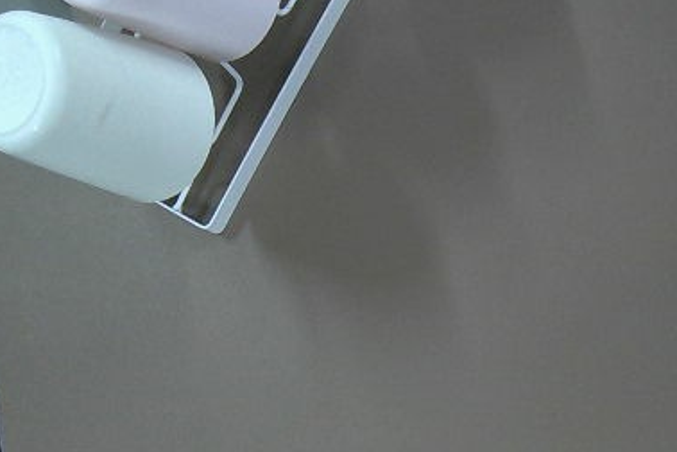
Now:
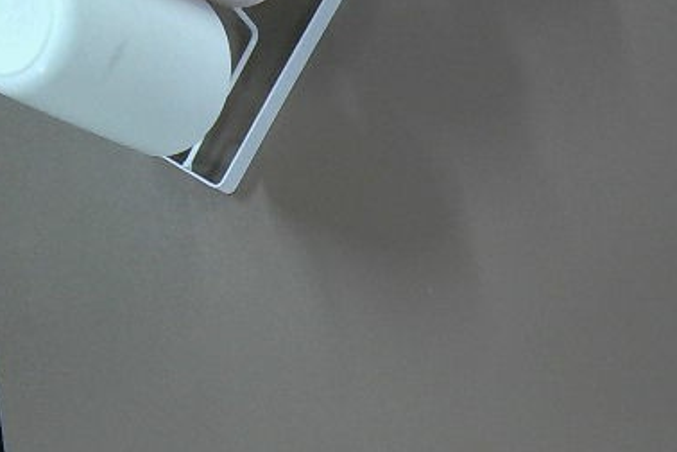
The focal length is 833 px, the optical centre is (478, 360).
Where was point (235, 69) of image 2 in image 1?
[220, 118]
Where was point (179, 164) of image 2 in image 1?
[170, 207]
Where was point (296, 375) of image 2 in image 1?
[283, 406]
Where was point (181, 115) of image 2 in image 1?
[168, 165]
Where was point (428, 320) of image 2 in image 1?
[408, 350]
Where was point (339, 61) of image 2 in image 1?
[320, 107]
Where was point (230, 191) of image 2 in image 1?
[218, 231]
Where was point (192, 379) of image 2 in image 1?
[184, 411]
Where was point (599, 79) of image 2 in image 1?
[564, 119]
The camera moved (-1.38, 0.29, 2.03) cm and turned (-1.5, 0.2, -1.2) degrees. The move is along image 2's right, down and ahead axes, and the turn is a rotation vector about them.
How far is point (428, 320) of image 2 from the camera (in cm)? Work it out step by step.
Match in image 1: (408, 350)
Lens distortion: small
Corrected for the turn = (408, 350) rotated by (1.5, -0.2, 1.2) degrees = (405, 327)
Parallax in x = 405 − 428 = -23 px
Pixels from centre = 405 − 478 = -73 px
Depth = (focal length × move right − pixels from centre × move ahead) / parallax = (833 × (-1.38) − (-73) × 2.03) / (-23) = (-1149.54 − (-148.19)) / (-23) = -1001.35 / (-23) = 43.5 cm
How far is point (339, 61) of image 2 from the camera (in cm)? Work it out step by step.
Match in image 1: (320, 107)
Lens distortion: small
Corrected for the turn = (320, 107) rotated by (1.5, -0.2, 1.2) degrees = (321, 79)
Parallax in x = 321 − 339 = -18 px
Pixels from centre = 321 − 478 = -157 px
Depth = (focal length × move right − pixels from centre × move ahead) / parallax = (833 × (-1.38) − (-157) × 2.03) / (-18) = (-1149.54 − (-318.71)) / (-18) = -830.83 / (-18) = 46.2 cm
